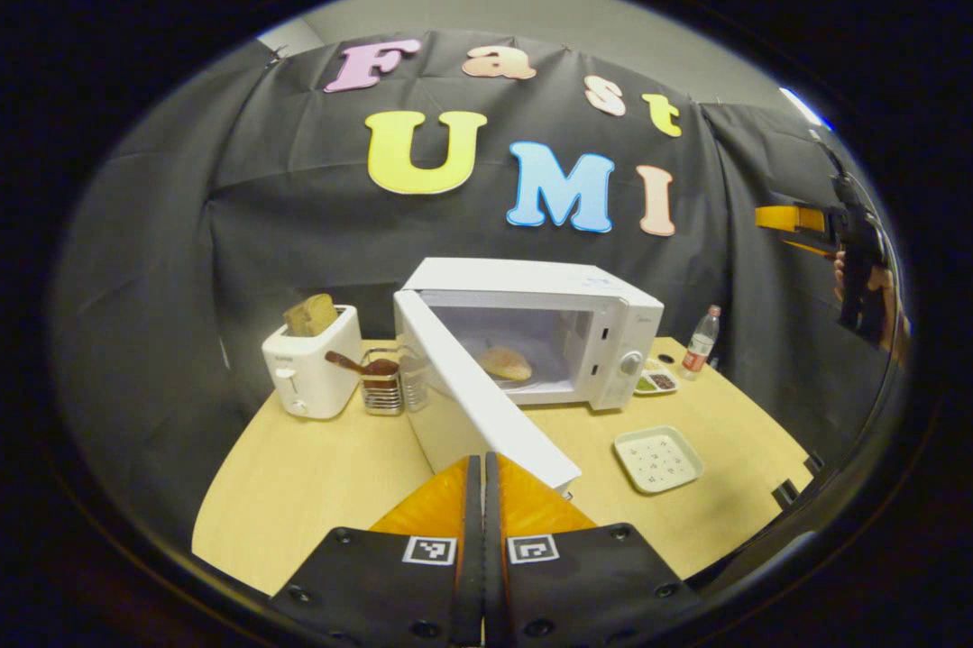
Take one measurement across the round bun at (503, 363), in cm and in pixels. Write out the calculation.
Actual span ≈ 11.9 cm
Edges: (482, 353), (530, 376)
Span in pixels = sqrt((530 - 482)^2 + (376 - 353)^2) = 53 px
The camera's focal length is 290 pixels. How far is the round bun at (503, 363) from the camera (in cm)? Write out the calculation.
Depth = focal length * actual span / span in pixels = 290 * 11.9 / 53 = 65.1 cm
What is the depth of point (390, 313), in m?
0.801
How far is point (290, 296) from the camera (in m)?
0.694
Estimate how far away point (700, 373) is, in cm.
70.2
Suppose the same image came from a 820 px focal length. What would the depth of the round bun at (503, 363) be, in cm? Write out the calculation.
Depth = focal length * actual span / span in pixels = 820 * 11.9 / 53 = 184.1 cm
